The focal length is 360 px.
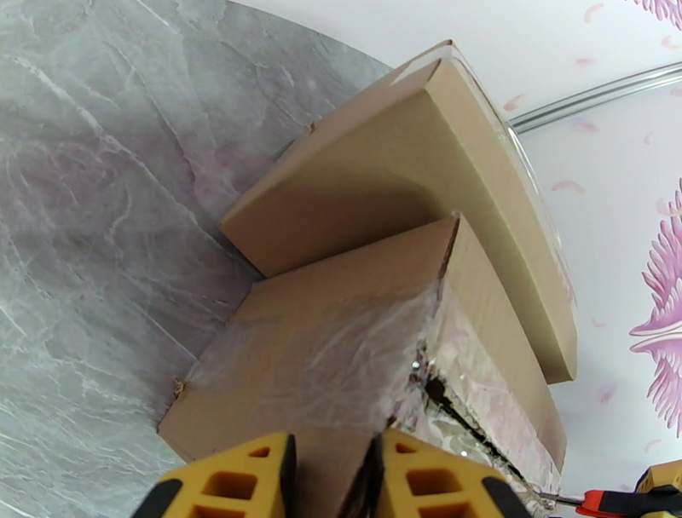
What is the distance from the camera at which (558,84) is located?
52.7 centimetres

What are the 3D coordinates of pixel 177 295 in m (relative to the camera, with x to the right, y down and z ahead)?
(-0.098, 0.018, 0.212)

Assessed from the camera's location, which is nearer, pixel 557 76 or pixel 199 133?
pixel 199 133

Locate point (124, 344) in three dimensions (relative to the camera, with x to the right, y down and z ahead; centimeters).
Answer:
(-12.3, 4.6, 18.1)

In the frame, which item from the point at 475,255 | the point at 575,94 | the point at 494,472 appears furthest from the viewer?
the point at 575,94

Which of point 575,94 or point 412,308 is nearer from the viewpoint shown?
point 412,308

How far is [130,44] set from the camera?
8.07 inches

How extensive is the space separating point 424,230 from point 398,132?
0.042m

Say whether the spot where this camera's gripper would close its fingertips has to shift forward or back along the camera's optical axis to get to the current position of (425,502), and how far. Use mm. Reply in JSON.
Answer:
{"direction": "back", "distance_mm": 35}

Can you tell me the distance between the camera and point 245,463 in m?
0.069

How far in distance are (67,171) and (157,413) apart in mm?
161

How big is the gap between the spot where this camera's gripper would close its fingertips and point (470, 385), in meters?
0.050

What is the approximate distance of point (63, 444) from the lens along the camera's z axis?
137 millimetres

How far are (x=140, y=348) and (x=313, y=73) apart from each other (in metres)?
0.312

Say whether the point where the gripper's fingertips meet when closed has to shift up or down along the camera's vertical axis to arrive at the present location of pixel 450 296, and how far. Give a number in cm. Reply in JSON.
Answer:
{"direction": "up", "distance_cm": 3.9}

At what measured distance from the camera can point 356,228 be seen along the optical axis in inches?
6.99

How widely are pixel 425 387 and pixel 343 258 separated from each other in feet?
0.312

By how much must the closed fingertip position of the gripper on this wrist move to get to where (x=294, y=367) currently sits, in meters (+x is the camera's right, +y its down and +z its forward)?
(-0.017, -0.010, 0.043)

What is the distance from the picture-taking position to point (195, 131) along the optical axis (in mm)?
239

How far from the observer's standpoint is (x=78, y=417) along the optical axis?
0.488 ft

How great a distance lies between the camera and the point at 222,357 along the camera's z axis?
19.1 cm

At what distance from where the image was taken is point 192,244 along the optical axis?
0.737 ft

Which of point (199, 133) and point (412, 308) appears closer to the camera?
point (412, 308)

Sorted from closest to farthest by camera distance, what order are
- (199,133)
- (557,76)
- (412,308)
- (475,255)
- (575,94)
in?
1. (412,308)
2. (475,255)
3. (199,133)
4. (557,76)
5. (575,94)

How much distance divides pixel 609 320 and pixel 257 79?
769mm

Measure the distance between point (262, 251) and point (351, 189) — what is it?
0.267 feet

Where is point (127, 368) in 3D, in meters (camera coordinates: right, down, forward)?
(-0.121, 0.060, 0.179)
